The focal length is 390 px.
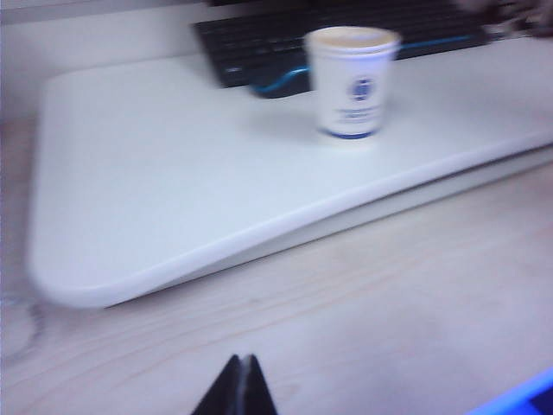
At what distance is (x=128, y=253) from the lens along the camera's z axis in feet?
0.806

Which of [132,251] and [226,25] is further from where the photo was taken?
[226,25]

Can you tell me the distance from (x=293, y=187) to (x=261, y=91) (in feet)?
0.619

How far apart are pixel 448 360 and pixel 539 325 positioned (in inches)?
2.77

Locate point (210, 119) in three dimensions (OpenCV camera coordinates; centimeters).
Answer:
(-7.5, -9.1, 40.3)

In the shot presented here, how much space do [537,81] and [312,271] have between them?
0.367m

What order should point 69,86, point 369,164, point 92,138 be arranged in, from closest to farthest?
point 369,164, point 92,138, point 69,86

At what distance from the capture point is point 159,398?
0.225 meters

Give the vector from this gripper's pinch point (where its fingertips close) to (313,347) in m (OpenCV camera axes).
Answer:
(0.028, 0.049, 0.152)

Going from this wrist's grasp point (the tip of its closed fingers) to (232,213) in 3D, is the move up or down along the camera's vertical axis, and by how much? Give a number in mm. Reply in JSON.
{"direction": "up", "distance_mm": 35}

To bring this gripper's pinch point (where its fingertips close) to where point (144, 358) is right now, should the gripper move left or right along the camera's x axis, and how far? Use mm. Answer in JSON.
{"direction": "left", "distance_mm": 78}

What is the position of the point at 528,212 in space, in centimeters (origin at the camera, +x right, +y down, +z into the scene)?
(21.5, 0.3, 34.7)

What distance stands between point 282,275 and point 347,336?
6.9 centimetres

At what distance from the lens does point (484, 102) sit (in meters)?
0.411

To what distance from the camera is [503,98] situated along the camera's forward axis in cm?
41.5

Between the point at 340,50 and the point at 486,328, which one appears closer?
the point at 486,328

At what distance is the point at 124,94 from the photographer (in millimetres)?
466

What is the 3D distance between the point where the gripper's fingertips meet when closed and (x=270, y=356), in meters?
0.158

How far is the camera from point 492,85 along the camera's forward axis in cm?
44.7

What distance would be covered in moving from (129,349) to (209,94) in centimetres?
30.4

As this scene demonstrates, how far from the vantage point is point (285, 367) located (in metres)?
0.237

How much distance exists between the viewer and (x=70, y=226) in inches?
10.43

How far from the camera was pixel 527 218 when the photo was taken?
0.340 m

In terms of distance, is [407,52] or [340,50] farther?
[407,52]

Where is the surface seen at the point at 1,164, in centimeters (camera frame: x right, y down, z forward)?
(-32.3, -5.0, 45.0)

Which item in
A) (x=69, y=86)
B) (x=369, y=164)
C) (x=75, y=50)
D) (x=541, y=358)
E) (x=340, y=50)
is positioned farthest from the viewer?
(x=75, y=50)

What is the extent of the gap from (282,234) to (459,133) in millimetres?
202
